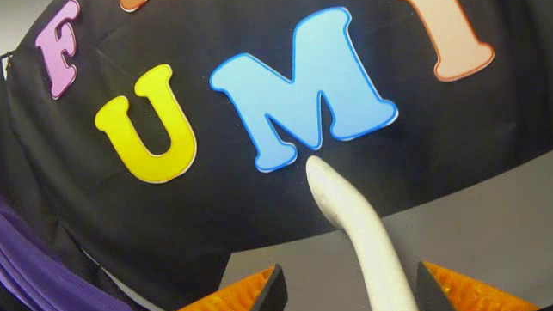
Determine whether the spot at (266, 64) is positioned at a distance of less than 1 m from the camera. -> yes
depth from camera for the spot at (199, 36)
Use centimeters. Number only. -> 58.4
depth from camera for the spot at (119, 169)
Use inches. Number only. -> 28.4
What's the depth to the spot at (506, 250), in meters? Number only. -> 0.187
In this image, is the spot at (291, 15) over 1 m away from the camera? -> no
